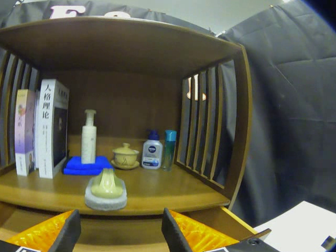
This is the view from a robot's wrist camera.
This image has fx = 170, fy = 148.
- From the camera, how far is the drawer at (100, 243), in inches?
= 9.6
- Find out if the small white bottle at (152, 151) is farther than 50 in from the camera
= No.
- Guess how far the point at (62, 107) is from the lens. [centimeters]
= 40.1
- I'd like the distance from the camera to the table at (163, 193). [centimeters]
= 34.2
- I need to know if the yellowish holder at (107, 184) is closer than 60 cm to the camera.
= Yes.
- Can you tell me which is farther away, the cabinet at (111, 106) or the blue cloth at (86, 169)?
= cabinet
